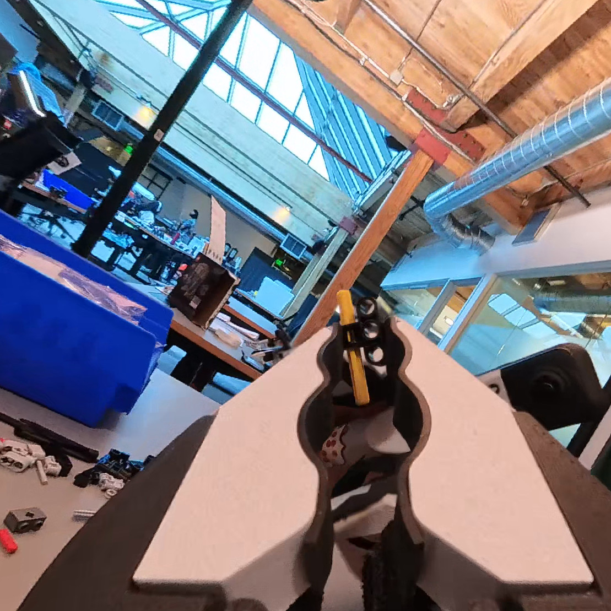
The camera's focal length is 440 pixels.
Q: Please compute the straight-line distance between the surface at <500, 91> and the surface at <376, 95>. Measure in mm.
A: 1112 mm
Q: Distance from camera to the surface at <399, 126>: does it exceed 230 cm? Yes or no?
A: Yes
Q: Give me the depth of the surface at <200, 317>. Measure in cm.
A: 194.6 cm
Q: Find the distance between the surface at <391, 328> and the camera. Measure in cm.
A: 12.8 cm
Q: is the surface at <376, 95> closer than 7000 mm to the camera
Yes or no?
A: Yes
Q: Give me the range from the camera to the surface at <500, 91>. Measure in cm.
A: 389.7 cm
